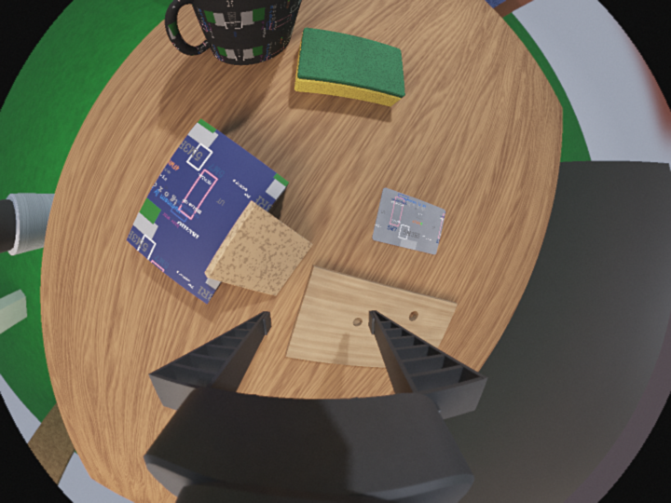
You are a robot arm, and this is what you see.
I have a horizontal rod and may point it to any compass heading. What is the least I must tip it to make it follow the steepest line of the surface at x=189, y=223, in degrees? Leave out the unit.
0
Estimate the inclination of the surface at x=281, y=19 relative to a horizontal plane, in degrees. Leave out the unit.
87
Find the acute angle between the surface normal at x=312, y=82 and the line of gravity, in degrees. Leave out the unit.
88
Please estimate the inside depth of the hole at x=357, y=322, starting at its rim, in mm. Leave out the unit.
5
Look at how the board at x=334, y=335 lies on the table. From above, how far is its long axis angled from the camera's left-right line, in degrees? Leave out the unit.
19
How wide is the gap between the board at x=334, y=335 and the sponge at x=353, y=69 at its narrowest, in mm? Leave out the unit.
167
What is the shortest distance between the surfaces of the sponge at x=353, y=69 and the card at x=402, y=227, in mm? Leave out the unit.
91
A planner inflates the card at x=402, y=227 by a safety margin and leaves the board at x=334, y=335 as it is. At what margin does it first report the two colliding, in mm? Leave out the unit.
40
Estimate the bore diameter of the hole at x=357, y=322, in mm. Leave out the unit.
10
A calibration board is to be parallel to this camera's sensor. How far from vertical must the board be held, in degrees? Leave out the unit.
72
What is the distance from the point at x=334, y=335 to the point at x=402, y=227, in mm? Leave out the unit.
131
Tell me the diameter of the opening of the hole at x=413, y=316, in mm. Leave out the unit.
13
